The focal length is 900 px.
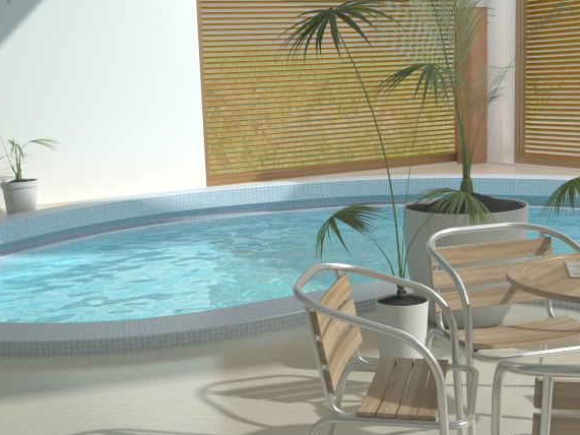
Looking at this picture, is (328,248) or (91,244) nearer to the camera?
(328,248)

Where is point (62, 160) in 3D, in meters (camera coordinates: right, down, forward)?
(-2.68, -0.68, 10.56)

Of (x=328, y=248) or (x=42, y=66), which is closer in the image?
(x=328, y=248)

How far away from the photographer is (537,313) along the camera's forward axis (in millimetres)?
5102

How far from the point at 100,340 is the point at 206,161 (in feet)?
23.4

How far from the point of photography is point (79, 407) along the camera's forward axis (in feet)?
12.7

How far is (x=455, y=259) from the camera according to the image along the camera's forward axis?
3641 mm

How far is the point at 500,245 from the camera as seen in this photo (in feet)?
12.2

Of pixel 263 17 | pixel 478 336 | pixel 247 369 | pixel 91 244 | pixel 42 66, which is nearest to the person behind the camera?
pixel 478 336

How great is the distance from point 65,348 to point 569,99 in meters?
9.44

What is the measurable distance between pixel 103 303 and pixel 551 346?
11.6 ft

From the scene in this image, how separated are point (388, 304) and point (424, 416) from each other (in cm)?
151

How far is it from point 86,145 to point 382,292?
244 inches

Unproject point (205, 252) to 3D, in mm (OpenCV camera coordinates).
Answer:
(-811, 338, 8627)

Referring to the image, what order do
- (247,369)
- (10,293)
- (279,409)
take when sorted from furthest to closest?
(10,293)
(247,369)
(279,409)

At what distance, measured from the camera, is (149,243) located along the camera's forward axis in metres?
9.24

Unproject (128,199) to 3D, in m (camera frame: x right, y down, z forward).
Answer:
(-1.83, -0.20, 10.14)

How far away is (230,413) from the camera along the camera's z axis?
3737mm

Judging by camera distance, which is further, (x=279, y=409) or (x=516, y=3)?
(x=516, y=3)

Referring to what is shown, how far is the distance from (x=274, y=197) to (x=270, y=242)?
200 cm

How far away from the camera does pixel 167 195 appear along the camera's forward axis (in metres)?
10.4

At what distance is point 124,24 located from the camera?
35.2ft

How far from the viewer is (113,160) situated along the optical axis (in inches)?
427
